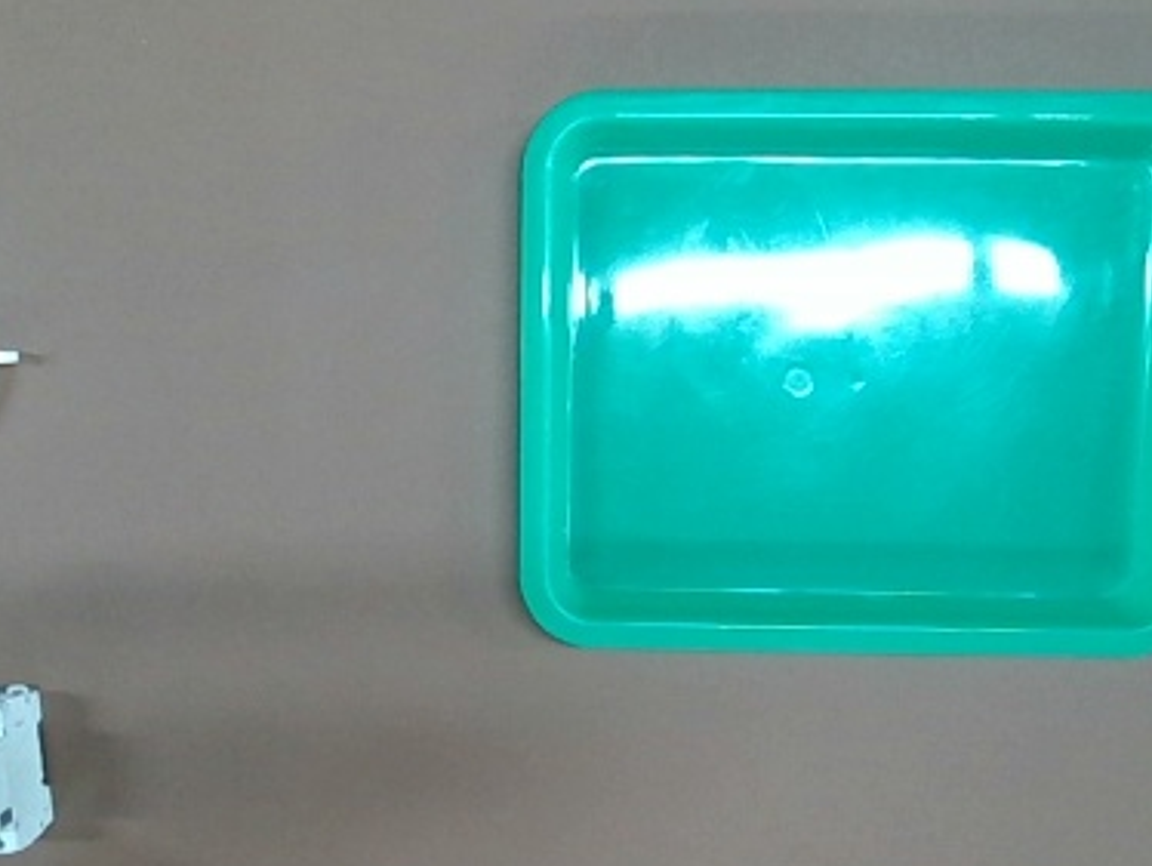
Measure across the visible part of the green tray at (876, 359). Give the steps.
Actual span: about 26.3 cm
Edges: (878, 652), (883, 94)
Apparent span = sqrt((883 - 878)^2 + (652 - 94)^2) = 558 px
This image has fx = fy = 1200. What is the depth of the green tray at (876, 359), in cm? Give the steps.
Distance from the camera = focal length * actual span / apparent span = 1200 * 26.3 / 558 = 56.6 cm
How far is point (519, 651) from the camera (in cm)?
61.9
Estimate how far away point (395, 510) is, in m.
0.612
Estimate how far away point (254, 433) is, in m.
0.611
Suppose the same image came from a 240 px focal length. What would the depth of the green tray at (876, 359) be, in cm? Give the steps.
Distance from the camera = focal length * actual span / apparent span = 240 * 26.3 / 558 = 11.3 cm
